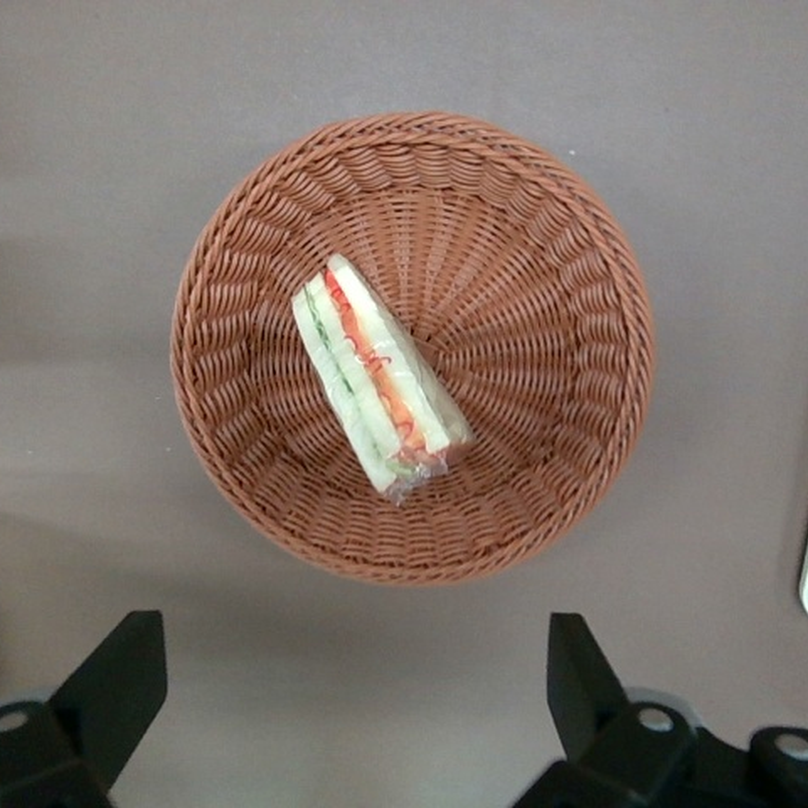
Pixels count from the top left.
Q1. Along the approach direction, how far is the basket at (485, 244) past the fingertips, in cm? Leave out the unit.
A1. 27.2

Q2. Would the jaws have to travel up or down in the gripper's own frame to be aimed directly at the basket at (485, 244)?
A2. up

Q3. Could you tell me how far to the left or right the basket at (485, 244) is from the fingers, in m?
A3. right 0.061

